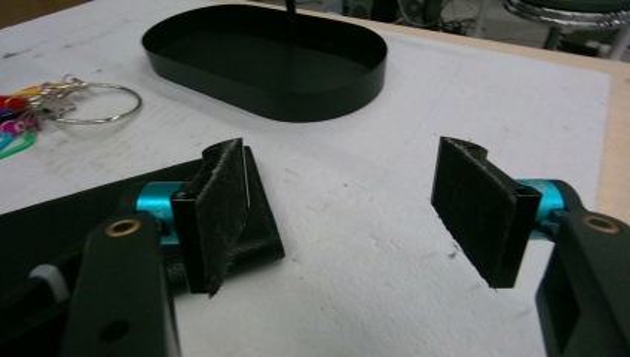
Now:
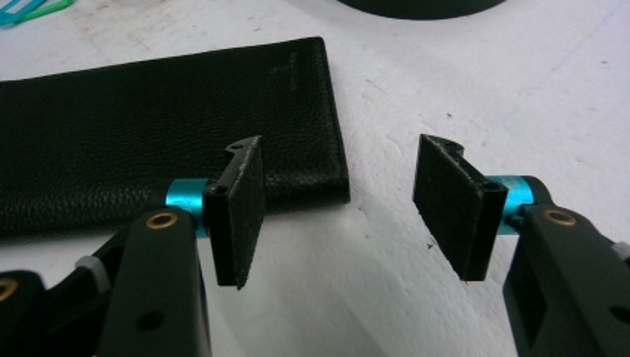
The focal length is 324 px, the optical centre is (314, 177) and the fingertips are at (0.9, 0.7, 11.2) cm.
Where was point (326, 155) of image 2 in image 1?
[263, 226]
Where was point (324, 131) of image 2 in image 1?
[260, 210]
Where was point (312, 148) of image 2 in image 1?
[253, 223]
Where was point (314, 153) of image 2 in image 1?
[254, 227]
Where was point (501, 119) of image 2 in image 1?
[379, 181]
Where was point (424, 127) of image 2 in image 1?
[330, 196]
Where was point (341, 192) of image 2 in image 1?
[278, 250]
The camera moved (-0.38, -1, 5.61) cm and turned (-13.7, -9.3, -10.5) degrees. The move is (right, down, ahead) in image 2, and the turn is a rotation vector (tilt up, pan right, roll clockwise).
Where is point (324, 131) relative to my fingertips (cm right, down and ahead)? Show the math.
Match in image 1: (260, 210)
Lens distortion: small
Corrected for the turn = (260, 210) rotated by (13.7, 9.3, 10.5) degrees = (315, 127)
Shift in x = 315 - 324 = -9 px, too small to triangulate
Estimated depth: about 12.2 cm
Right of the camera = (x - centre x) * depth / focal length = (324 - 314) * 12.2 / 324 = 0.4 cm
Down from the camera = (y - centre y) * depth / focal length = (131 - 177) * 12.2 / 324 = -1.7 cm
Offset = (right, down, depth) - fingertips = (0.4, -1.7, 12.2) - (0.9, 0.7, 11.2) = (-0.5, -2.4, 1.0) cm
Is that point where the fingertips would close? no
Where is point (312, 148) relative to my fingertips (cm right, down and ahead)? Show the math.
Match in image 1: (253, 223)
Lens distortion: small, but there's too little parallax to triangulate reliably
Estimated depth: about 11.8 cm
Right of the camera = (x - centre x) * depth / focal length = (312 - 314) * 11.8 / 324 = -0.1 cm
Down from the camera = (y - centre y) * depth / focal length = (148 - 177) * 11.8 / 324 = -1.1 cm
Offset = (right, down, depth) - fingertips = (-0.1, -1.1, 11.8) - (0.9, 0.7, 11.2) = (-1.0, -1.8, 0.6) cm
Is that point where the fingertips would close? maybe
